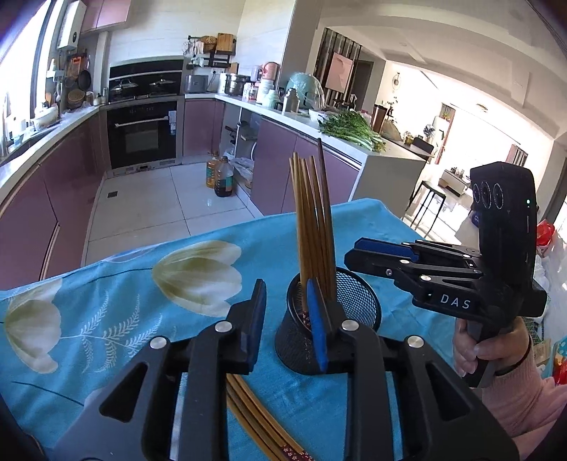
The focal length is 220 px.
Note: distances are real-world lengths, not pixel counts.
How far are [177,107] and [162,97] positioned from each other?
0.644ft

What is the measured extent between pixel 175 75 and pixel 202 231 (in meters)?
1.841

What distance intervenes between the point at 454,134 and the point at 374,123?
508.8 centimetres

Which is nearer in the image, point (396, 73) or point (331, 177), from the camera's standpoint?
point (331, 177)

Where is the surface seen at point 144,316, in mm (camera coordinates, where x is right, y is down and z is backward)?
(-171, 106, -208)

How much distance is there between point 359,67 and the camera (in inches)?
126.41

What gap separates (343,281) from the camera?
0.701 ft

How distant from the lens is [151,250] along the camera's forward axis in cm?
27.6

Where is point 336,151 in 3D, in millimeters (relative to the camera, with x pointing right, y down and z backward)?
(201, -311, -820)

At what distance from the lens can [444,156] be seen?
430.1 centimetres

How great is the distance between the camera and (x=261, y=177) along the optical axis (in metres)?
1.434

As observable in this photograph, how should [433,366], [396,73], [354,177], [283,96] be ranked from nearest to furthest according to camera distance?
[433,366] < [354,177] < [283,96] < [396,73]

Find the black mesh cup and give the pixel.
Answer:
(294, 347)

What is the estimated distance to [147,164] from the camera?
1.901 meters

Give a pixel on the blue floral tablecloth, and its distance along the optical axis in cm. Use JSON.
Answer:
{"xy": [142, 291], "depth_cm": 22.8}

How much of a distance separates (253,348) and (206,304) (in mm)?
208

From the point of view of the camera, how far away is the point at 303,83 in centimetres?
139.7

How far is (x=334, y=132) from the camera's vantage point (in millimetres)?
837
